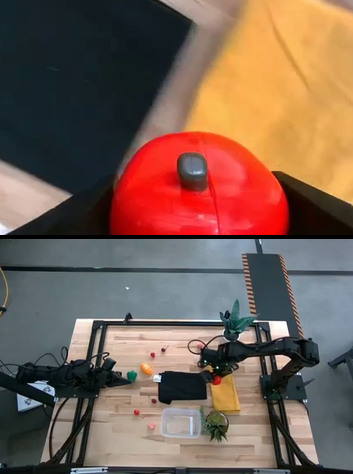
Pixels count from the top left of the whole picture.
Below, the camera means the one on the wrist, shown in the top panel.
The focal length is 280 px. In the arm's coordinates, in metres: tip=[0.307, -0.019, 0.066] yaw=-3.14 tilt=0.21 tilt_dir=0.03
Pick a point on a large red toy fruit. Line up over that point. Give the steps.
Large red toy fruit: pixel (199, 209)
Going straight down, the gripper lands at: (197, 184)
Gap right in the picture ≈ 0.004 m
Gap up in the picture ≈ 0.010 m, ignoring height (the point only appears below the landing spot because of the viewpoint)
Picture right, in the arm's axes = (cos(yaw), sin(yaw)) = (cos(-3.14), sin(-3.14)) = (-1.000, -0.002)
Picture up, in the arm's axes = (-sin(yaw), cos(yaw)) = (0.002, -1.000)
Move = gap right * picture right + gap up * picture up = 0.004 * (-1.000, -0.002) + 0.010 * (0.002, -1.000) = (-0.004, -0.010) m
New position = tip + move = (0.307, -0.019) + (-0.004, -0.010) = (0.303, -0.029) m
Length of the move = sqrt((-0.004)^2 + (-0.010)^2) = 0.011 m
Lined up before moving (within 0.02 m)? 0.011 < 0.02, so yes
